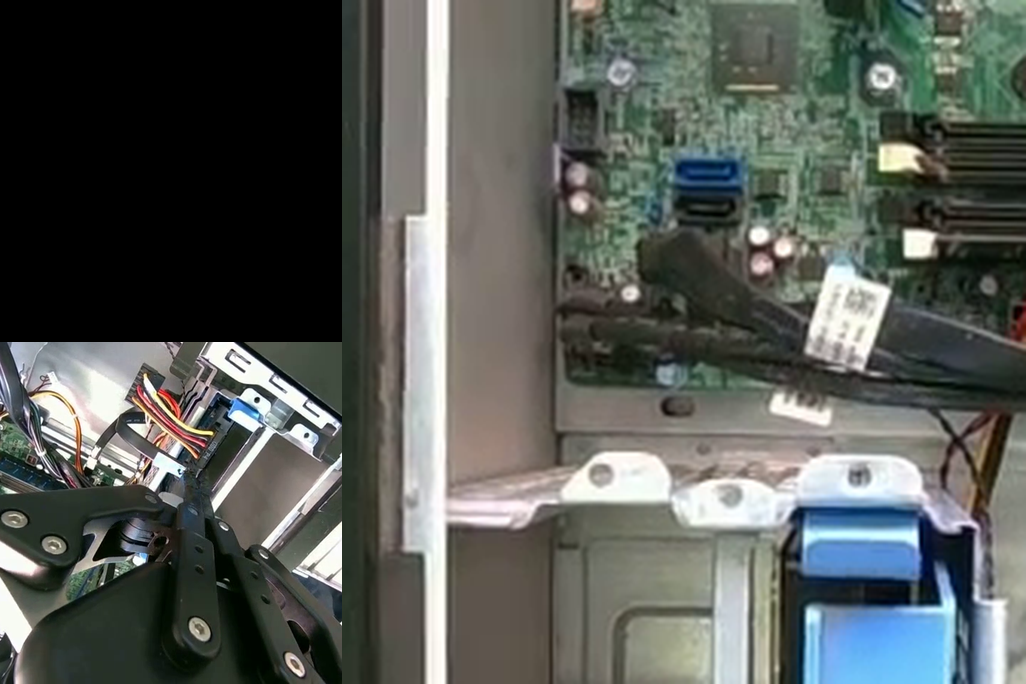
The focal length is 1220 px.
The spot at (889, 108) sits 31 cm from the camera.
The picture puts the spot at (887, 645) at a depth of 17 cm.
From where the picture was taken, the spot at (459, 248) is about 25 cm away.
